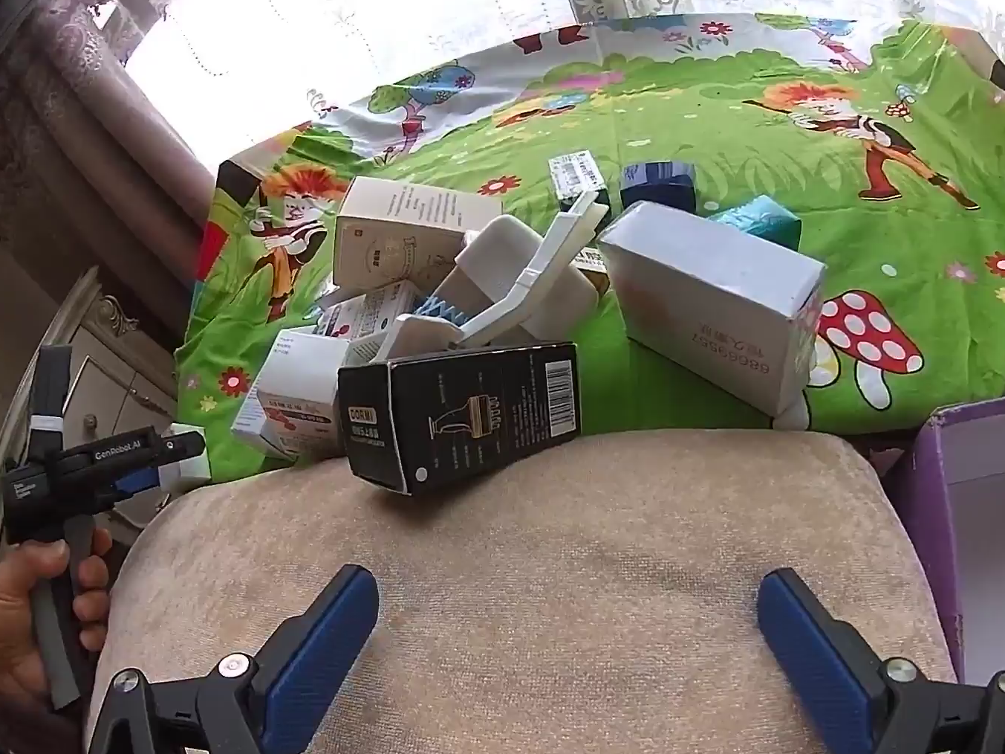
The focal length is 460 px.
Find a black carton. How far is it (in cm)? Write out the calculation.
Pixel: (448, 416)
Endpoints: (453, 352), (470, 476)
Apparent size = sqrt((470 - 453)^2 + (476 - 352)^2) = 125 px
Physical size ≈ 3.9 cm
Distance = focal length * physical size / apparent size = 460 * 3.9 / 125 = 14.4 cm
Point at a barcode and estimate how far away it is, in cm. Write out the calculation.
Pixel: (559, 373)
Endpoints: (558, 362), (563, 434)
Apparent size = sqrt((563 - 558)^2 + (434 - 362)^2) = 72 px
Physical size ≈ 2.8 cm
Distance = focal length * physical size / apparent size = 460 * 2.8 / 72 = 17.9 cm
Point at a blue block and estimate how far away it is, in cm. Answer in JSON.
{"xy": [662, 181], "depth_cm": 25.4}
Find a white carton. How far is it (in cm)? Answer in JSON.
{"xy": [724, 303], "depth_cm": 15.1}
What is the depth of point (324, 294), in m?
0.258
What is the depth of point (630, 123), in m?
0.356
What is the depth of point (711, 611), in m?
0.101
